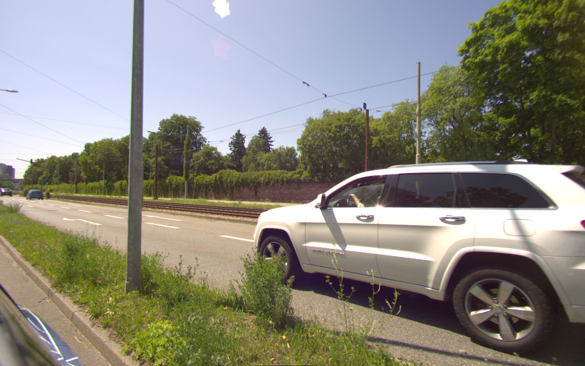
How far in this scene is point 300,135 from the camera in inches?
1066

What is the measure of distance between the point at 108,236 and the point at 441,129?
22.5 meters

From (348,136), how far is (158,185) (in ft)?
120

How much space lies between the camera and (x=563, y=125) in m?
17.5

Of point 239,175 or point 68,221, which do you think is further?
point 239,175

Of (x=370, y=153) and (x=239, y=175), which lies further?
(x=239, y=175)

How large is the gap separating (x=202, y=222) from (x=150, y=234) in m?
4.93

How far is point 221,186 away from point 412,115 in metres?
24.2

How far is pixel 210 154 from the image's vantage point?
48.2 metres

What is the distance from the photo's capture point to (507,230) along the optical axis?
2754 millimetres

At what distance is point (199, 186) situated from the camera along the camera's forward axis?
41.5 meters

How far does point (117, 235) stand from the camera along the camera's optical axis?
10204 mm

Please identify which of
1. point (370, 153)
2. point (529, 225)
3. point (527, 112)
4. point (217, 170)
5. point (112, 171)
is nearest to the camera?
point (529, 225)

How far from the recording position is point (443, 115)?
22.6 metres

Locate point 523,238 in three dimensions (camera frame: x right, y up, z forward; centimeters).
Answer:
(208, -48, 269)

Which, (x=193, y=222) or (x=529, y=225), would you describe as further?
(x=193, y=222)

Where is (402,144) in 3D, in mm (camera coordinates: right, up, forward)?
(8809, 2812, 23331)

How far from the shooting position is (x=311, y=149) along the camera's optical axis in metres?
26.9

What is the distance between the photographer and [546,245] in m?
2.56

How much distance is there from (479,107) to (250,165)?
5386cm

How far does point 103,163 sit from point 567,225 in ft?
261

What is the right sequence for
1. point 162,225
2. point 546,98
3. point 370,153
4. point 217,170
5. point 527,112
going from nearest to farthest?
point 162,225
point 546,98
point 527,112
point 370,153
point 217,170

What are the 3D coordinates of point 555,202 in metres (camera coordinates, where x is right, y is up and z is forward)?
(2.20, -0.17, 2.49)
